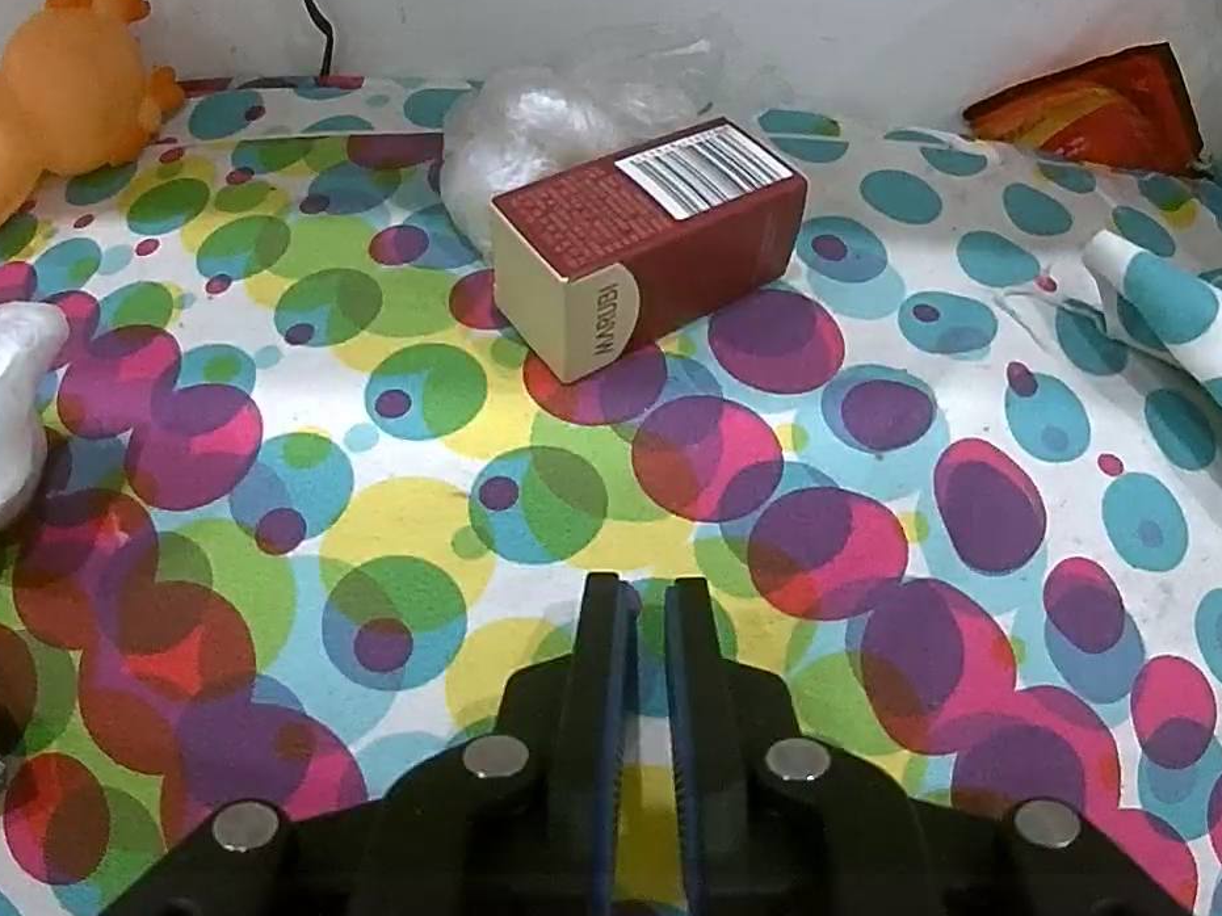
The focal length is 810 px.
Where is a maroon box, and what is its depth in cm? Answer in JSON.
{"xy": [614, 251], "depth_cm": 14.4}
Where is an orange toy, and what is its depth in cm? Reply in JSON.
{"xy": [67, 103], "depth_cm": 16.9}
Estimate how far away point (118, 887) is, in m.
0.088
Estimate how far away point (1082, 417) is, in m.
0.166
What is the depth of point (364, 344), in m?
0.163
